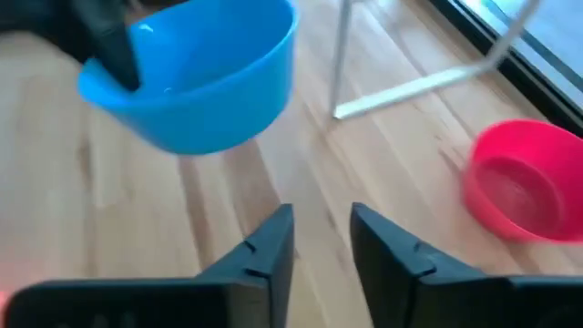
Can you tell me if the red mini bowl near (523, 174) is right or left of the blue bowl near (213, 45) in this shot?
right
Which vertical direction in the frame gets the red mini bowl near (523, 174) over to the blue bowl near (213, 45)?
up
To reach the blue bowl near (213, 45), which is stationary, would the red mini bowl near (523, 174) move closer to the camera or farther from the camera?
closer
